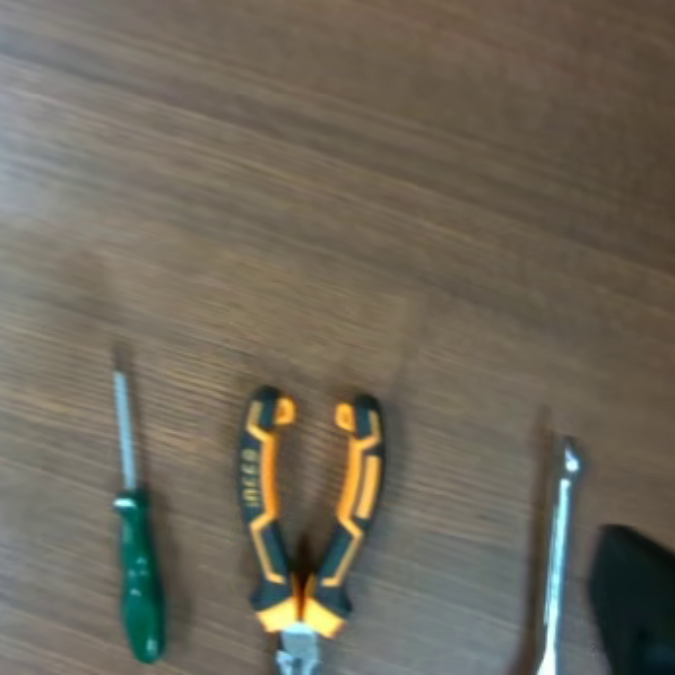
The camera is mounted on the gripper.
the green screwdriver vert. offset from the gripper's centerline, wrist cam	14.3 cm down.
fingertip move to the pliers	0.6 cm right, then 15.8 cm down, then 12.8 cm forward.
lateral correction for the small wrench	Right.
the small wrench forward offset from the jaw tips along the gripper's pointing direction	16.3 cm.
